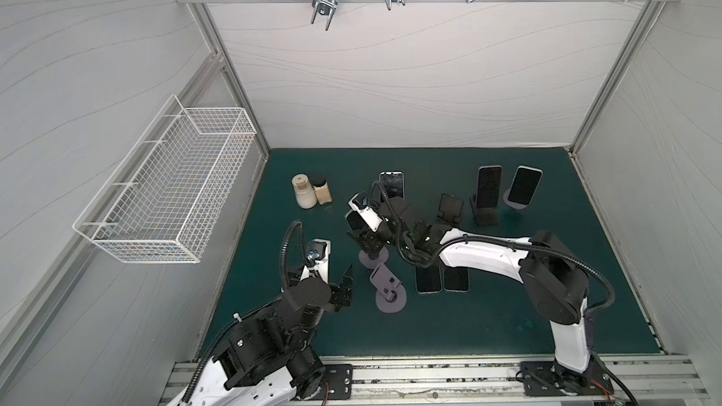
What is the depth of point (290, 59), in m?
0.98
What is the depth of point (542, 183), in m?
0.97
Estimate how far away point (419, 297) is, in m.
0.89
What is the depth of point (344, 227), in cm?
80.3
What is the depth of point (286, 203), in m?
1.07
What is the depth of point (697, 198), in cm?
76.4
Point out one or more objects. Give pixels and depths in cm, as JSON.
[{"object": "small brown bottle", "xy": [321, 186], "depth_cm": 101.5}, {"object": "phone with white frame", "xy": [525, 184], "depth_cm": 96.4}, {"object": "phone with purple frame", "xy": [486, 174], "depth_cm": 97.4}, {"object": "cream plastic bottle", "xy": [306, 198], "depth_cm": 105.3}]
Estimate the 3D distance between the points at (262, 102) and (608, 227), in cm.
123.0
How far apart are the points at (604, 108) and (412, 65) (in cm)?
66.7
